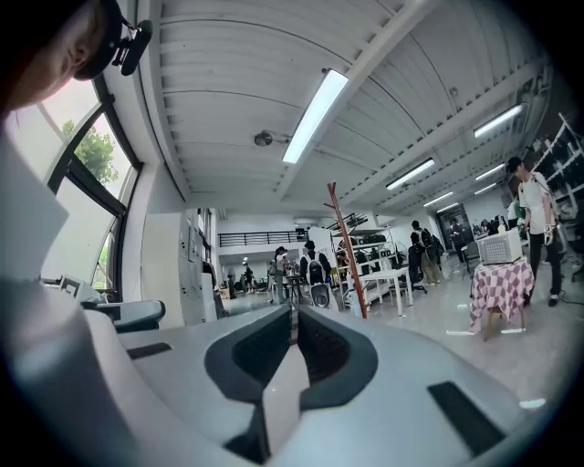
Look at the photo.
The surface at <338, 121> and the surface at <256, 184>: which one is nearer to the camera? The surface at <338, 121>
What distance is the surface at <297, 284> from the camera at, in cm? About 375 cm
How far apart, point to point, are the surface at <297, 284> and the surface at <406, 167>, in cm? About 402 cm
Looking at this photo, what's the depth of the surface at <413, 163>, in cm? About 229 cm
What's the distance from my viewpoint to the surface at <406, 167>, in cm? About 243 cm
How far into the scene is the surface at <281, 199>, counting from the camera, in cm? About 306 cm
